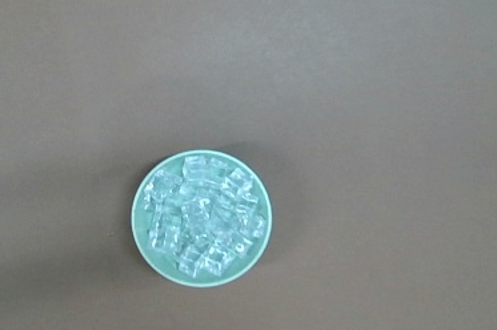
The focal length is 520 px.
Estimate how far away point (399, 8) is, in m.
0.523
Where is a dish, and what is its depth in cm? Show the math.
Pixel: (145, 237)
Endpoints: (131, 218), (272, 218)
Apparent span = 272 − 131 = 141 px
True span ≈ 13.7 cm
Depth = focal length × true span ÷ apparent span = 520 × 13.7 ÷ 141 = 50.5 cm
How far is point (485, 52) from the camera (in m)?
0.530
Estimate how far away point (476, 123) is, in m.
0.539
